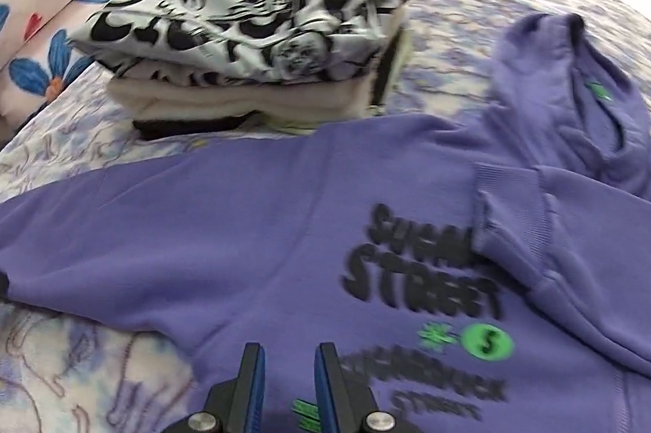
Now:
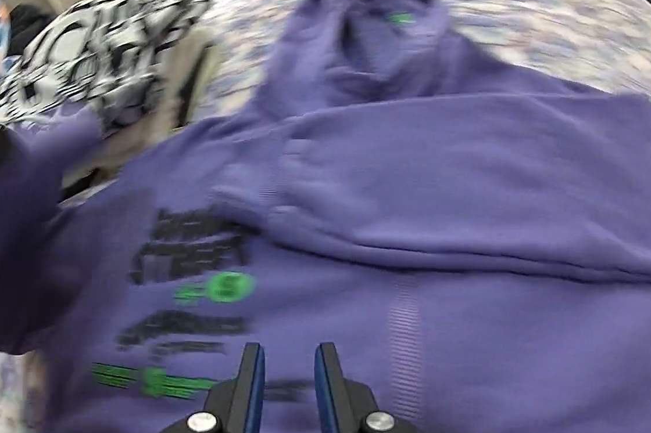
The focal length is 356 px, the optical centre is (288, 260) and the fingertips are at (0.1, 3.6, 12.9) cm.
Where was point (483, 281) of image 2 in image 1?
out of view
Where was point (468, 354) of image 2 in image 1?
out of view
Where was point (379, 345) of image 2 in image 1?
out of view
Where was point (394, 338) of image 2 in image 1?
[617, 431]
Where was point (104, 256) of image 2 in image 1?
[299, 239]
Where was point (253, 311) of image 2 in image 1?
[508, 377]
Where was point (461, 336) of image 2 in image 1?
out of view
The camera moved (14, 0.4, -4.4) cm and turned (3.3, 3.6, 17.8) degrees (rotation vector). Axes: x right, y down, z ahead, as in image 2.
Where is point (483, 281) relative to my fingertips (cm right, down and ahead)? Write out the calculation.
In image 1: out of view, so can't triangulate
Depth by eye ≈ 16.5 cm
Right of the camera ≈ 10.1 cm
Down from the camera ≈ 1.1 cm
Offset = (right, down, depth) - fingertips = (10.1, 1.1, 16.5) - (0.1, 3.6, 12.9) = (10.0, -2.5, 3.6) cm
Between the fingers? no
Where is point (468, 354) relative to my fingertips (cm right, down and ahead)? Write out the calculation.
In image 1: out of view, so can't triangulate
Depth by eye ≈ 14.7 cm
Right of the camera ≈ 8.4 cm
Down from the camera ≈ 4.4 cm
Offset = (right, down, depth) - fingertips = (8.4, 4.4, 14.7) - (0.1, 3.6, 12.9) = (8.3, 0.8, 1.8) cm
Between the fingers? no
